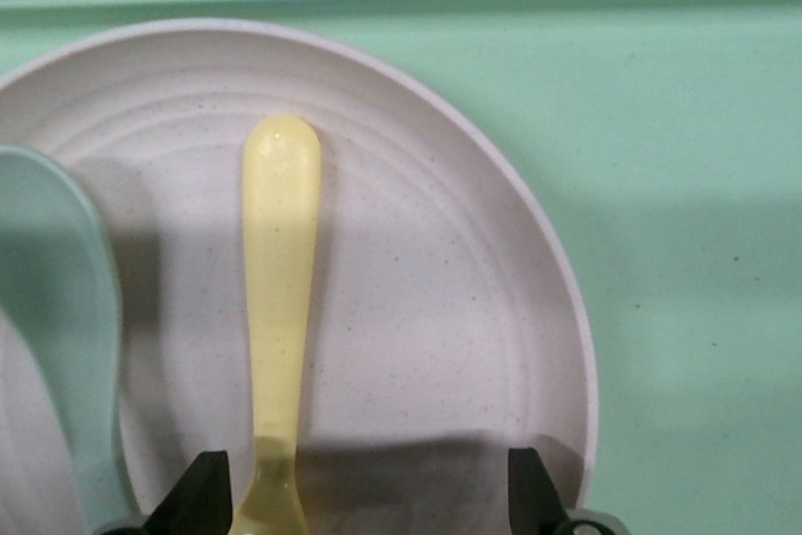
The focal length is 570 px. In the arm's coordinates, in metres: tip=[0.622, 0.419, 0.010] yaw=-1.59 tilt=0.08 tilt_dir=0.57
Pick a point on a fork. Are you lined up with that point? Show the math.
Fork: at (281, 288)
Spot straight below the gripper: (371, 461)
Gap right in the picture: about -0.023 m
Gap up in the picture: about 0.053 m
Picture right, in the arm's axes = (cos(yaw), sin(yaw)) = (cos(-1.59), sin(-1.59)) = (-0.019, -1.000)
Picture up, in the arm's axes = (-sin(yaw), cos(yaw)) = (1.000, -0.019)
Move = gap right * picture right + gap up * picture up = -0.023 * (-0.019, -1.000) + 0.053 * (1.000, -0.019) = (0.053, 0.022) m
Goal = tip + move = (0.622, 0.419) + (0.053, 0.022) = (0.675, 0.441) m
Distance to move = sqrt(0.053^2 + 0.022^2) = 0.057 m
Lined up (within 0.02 m)? 0.057 >= 0.02, so no
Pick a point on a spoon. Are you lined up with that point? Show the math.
Spoon: at (46, 303)
Spot straight below the gripper: (371, 461)
Gap right in the picture: about -0.085 m
Gap up in the picture: about 0.049 m
Picture right, in the arm's axes = (cos(yaw), sin(yaw)) = (cos(-1.59), sin(-1.59)) = (-0.019, -1.000)
Picture up, in the arm's axes = (-sin(yaw), cos(yaw)) = (1.000, -0.019)
Move = gap right * picture right + gap up * picture up = -0.085 * (-0.019, -1.000) + 0.049 * (1.000, -0.019) = (0.051, 0.084) m
Goal = tip + move = (0.622, 0.419) + (0.051, 0.084) = (0.673, 0.503) m
Distance to move = sqrt(0.051^2 + 0.084^2) = 0.098 m
Lined up (within 0.02 m)? 0.098 >= 0.02, so no
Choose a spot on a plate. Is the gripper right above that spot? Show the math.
Plate: at (433, 288)
Spot straight below the gripper: (371, 461)
Gap right in the picture: about 0.019 m
Gap up in the picture: about 0.051 m
Picture right, in the arm's axes = (cos(yaw), sin(yaw)) = (cos(-1.59), sin(-1.59)) = (-0.019, -1.000)
Picture up, in the arm's axes = (-sin(yaw), cos(yaw)) = (1.000, -0.019)
Move = gap right * picture right + gap up * picture up = 0.019 * (-0.019, -1.000) + 0.051 * (1.000, -0.019) = (0.051, -0.020) m
Goal = tip + move = (0.622, 0.419) + (0.051, -0.020) = (0.673, 0.399) m
Distance to move = sqrt(0.051^2 + (-0.020)^2) = 0.055 m
Lined up (within 0.02 m)? 0.055 >= 0.02, so no
